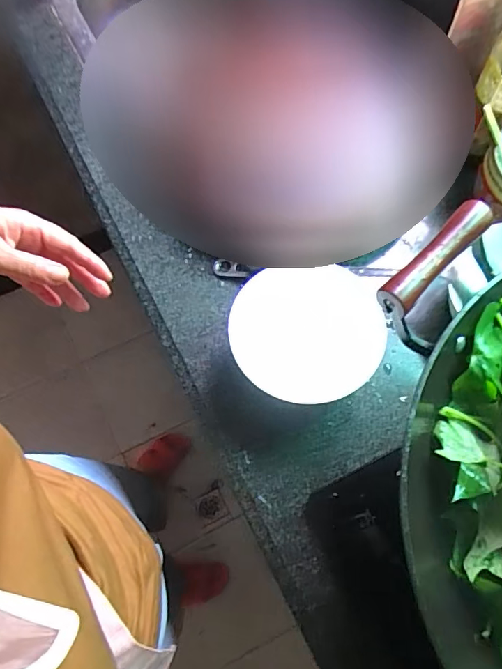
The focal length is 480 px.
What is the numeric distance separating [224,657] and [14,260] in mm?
1166

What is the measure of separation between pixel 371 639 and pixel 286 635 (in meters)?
0.864

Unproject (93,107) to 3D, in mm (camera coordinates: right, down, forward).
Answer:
(-288, -408, 958)

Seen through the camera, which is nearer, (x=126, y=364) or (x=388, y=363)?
(x=388, y=363)

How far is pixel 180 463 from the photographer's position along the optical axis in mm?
1296

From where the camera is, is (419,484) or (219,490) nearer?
(419,484)

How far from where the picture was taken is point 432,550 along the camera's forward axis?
364 millimetres

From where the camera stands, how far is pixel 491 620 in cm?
33.7

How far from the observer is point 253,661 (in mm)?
1133

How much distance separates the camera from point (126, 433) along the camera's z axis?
1.356 metres

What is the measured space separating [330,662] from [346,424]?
0.234m

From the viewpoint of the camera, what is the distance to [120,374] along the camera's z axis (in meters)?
1.425

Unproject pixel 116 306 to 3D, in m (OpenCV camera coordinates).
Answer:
(-0.393, -0.070, 1.457)

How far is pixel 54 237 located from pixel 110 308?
105.8 cm

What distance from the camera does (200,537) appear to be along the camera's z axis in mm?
1232

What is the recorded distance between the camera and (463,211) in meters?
0.373

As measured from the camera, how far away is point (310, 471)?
491mm

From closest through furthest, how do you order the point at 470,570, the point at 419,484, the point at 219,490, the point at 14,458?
the point at 14,458, the point at 470,570, the point at 419,484, the point at 219,490

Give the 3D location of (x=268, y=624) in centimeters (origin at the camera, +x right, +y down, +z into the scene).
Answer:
(4.6, 74.7, 114.9)

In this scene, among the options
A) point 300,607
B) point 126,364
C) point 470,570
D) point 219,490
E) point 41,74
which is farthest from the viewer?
point 126,364

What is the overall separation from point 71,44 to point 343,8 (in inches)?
20.59

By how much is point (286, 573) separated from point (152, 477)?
2.918 ft
